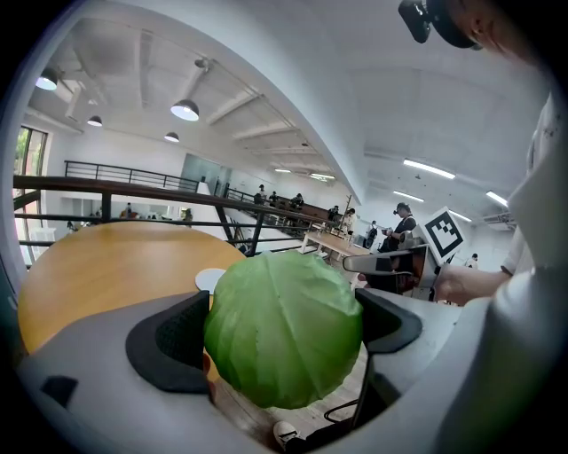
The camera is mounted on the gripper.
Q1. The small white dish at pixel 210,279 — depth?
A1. 442 mm.

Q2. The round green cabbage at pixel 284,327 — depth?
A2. 71 mm.

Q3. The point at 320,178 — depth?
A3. 6227 mm.

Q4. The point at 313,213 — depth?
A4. 6077 mm.

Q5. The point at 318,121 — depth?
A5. 1533 mm.

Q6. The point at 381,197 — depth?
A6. 5253 mm.

